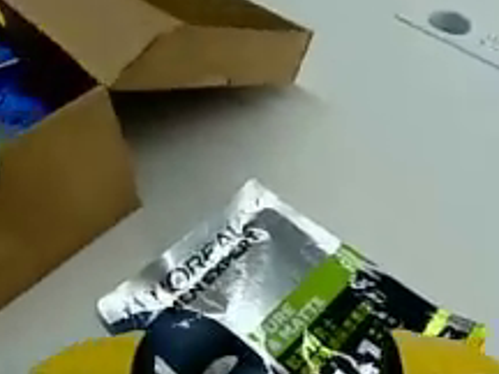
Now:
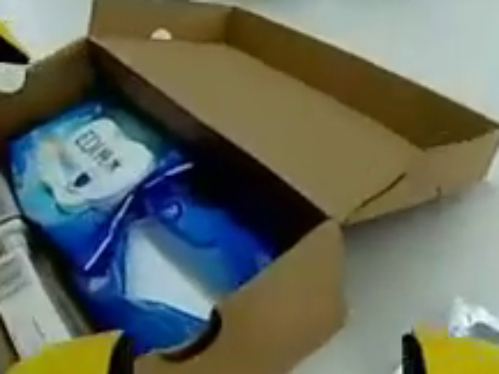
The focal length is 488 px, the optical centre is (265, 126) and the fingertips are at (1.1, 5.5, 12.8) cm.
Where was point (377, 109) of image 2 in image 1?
[170, 3]
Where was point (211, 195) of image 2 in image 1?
[33, 86]
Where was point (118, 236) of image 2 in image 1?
out of view
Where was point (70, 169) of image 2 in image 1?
out of view
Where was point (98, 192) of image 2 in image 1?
out of view
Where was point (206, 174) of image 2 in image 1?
[30, 68]
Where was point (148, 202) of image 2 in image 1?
out of view
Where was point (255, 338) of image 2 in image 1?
[38, 200]
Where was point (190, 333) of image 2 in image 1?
out of view
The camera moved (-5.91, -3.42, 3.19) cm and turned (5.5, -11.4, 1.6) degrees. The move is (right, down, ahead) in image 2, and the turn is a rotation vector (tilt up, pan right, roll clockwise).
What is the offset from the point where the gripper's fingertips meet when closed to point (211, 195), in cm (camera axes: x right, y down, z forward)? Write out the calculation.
Match in image 1: (33, 86)
Lens distortion: too large to triangulate
Depth ≈ 28.0 cm
Right of the camera = (x − centre x) × depth ÷ focal length = (211 − 265) × 28.0 ÷ 488 = -3.1 cm
Down from the camera = (y − centre y) × depth ÷ focal length = (195 − 126) × 28.0 ÷ 488 = 4.0 cm
Offset = (right, down, depth) − fingertips = (-3.1, 4.0, 28.0) − (1.1, 5.5, 12.8) = (-4.2, -1.5, 15.2) cm
Between the fingers? no
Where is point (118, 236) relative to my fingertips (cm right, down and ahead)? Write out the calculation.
Match in image 1: out of view, so can't triangulate
Depth ≈ 26.0 cm
Right of the camera ≈ -8.2 cm
Down from the camera ≈ 6.2 cm
Offset = (right, down, depth) − fingertips = (-8.2, 6.2, 26.0) − (1.1, 5.5, 12.8) = (-9.3, 0.7, 13.2) cm
Between the fingers? no
